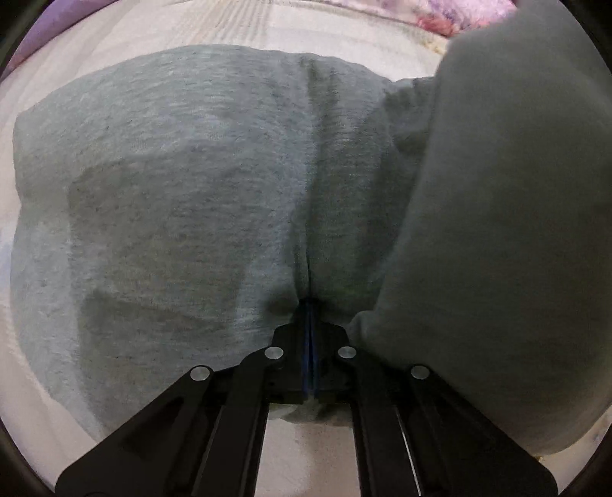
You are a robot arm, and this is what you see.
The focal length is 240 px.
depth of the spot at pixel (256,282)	0.124 m.
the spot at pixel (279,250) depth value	0.127 m.
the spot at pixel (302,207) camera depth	0.133 m.
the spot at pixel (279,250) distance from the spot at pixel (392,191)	0.071 m.
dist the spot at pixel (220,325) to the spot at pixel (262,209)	0.069 m.
